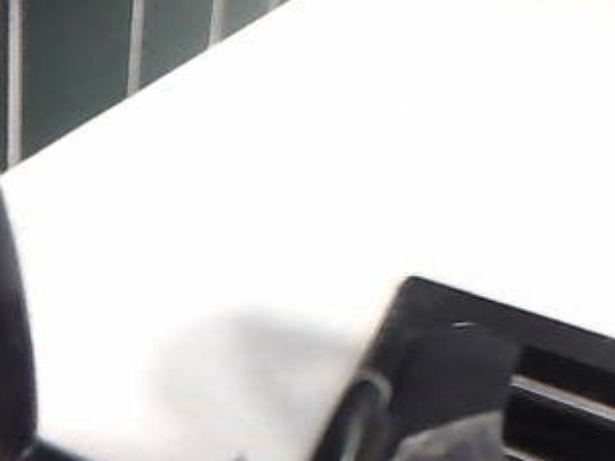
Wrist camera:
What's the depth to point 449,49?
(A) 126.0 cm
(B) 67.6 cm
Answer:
B
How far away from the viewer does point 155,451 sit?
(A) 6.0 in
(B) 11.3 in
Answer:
B
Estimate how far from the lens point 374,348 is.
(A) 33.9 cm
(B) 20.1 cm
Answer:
A
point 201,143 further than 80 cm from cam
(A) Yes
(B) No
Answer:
B
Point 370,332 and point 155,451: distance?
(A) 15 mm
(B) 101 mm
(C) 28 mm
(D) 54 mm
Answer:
B
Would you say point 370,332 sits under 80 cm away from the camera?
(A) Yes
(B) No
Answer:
A
